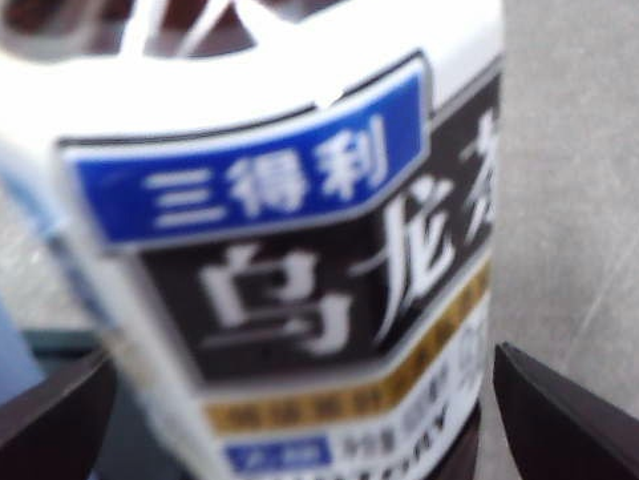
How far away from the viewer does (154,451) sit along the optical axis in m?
0.216

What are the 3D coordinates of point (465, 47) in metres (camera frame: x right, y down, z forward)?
(0.027, -0.036, 0.110)

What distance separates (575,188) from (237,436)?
0.816ft

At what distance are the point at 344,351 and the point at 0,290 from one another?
0.277 metres

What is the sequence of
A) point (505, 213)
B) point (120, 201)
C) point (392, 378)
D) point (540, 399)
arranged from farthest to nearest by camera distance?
point (505, 213)
point (540, 399)
point (392, 378)
point (120, 201)

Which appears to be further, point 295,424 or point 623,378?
point 623,378

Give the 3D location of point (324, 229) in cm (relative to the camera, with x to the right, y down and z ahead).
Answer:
(0.1, -0.1, 6.1)

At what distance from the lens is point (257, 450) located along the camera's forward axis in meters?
0.084

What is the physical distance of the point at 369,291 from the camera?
0.069m

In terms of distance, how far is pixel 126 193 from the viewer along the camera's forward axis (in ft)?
0.181

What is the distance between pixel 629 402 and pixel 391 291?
173 mm

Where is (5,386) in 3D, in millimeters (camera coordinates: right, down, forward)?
(-72, 34, 138)

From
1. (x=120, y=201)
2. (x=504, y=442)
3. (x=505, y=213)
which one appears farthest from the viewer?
(x=505, y=213)

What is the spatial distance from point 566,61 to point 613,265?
17.1cm

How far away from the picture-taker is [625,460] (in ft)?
0.268

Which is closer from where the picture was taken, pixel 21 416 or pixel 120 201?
pixel 120 201

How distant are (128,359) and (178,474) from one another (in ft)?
0.487

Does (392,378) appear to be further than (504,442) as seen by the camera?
No

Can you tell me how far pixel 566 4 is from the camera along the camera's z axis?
424 millimetres

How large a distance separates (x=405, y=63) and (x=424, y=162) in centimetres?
1.1

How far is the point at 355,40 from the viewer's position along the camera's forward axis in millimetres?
60

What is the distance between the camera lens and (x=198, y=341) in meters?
0.069

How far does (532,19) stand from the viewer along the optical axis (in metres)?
0.416
